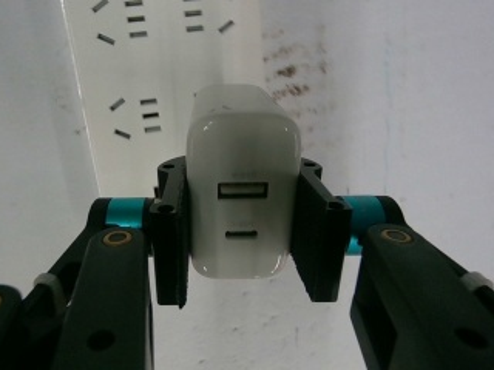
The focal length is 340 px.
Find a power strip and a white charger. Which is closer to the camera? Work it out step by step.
Power strip: pixel (156, 50), depth ≈ 15.0 cm
White charger: pixel (243, 151), depth ≈ 8.9 cm
Compare the depths: 8.9 < 15.0
Answer: white charger
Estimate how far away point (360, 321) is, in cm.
7.5
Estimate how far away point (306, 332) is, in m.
0.234
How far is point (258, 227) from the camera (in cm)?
9.7
